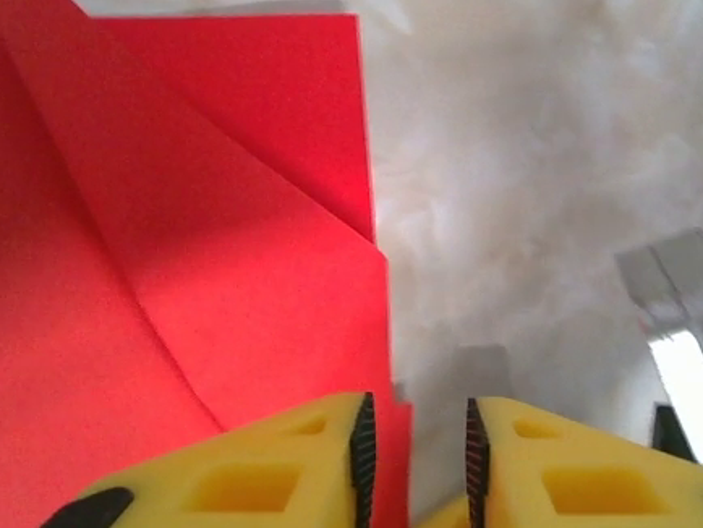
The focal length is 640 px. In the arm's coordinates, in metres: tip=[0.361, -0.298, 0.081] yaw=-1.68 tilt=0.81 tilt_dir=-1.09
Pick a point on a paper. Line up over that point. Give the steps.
Paper: pixel (151, 253)
Spot straight below the gripper: (236, 337)
Error right in the image ≈ -0.018 m
Error up in the image ≈ 0.020 m
Image right, in the arm's axes = (cos(yaw), sin(yaw)) = (cos(-1.68), sin(-1.68)) = (-0.109, -0.994)
Image up, in the arm's axes = (-sin(yaw), cos(yaw)) = (0.994, -0.109)
Move = error right * image right + error up * image up = -0.018 * (-0.109, -0.994) + 0.020 * (0.994, -0.109) = (0.022, 0.016) m
New position = tip + move = (0.361, -0.298) + (0.022, 0.016) = (0.383, -0.282) m
Length of the move = sqrt(0.022^2 + 0.016^2) = 0.027 m
Already lined up (within 0.02 m)? 0.027 >= 0.02, so no
